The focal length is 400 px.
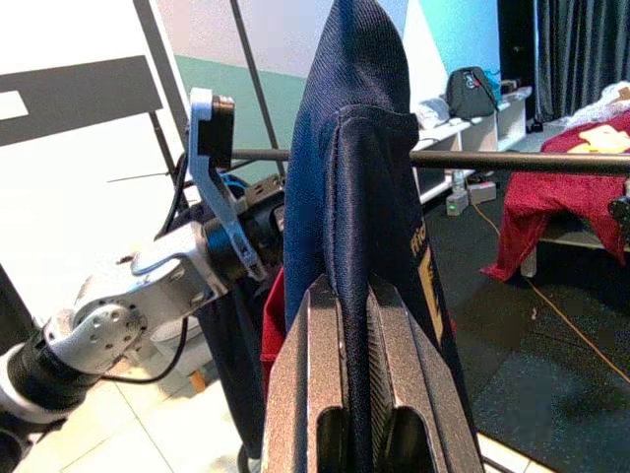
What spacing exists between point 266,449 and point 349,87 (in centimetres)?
10.0

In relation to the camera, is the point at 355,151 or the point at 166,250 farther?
the point at 166,250

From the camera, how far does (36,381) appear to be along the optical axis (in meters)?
0.286

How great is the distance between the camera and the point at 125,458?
43.50 inches

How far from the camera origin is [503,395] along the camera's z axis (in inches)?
39.87

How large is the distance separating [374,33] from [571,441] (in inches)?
44.11

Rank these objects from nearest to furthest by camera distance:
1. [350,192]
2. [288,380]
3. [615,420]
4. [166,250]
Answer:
1. [288,380]
2. [350,192]
3. [166,250]
4. [615,420]

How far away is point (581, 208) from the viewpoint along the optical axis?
1061mm

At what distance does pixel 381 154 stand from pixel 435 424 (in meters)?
0.072

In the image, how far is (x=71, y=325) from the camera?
28.2 cm

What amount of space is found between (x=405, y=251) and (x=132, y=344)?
25.6cm

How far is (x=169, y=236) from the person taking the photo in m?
0.305

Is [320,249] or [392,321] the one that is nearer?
[392,321]

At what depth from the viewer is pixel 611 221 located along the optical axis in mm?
1019

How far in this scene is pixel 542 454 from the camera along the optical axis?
89.7cm

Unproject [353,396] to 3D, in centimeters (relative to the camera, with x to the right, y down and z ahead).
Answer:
(0.8, 3.4, 7.7)

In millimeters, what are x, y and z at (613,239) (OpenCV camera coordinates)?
(791, 46, 1037)

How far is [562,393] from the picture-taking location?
38.86 inches

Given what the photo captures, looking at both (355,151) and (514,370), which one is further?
(514,370)

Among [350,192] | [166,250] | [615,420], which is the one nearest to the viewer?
[350,192]

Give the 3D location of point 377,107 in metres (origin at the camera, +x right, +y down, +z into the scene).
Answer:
(0.019, -0.035, 0.122)

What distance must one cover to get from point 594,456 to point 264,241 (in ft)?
3.339

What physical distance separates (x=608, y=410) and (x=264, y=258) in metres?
1.063
